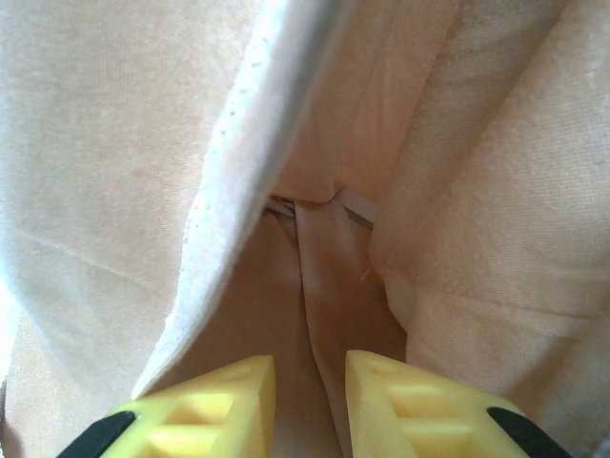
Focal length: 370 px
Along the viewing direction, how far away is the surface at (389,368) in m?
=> 0.080
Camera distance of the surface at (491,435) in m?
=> 0.056
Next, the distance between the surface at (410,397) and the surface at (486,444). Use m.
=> 0.018
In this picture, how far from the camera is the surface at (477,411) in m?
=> 0.062
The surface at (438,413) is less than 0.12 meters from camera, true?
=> yes
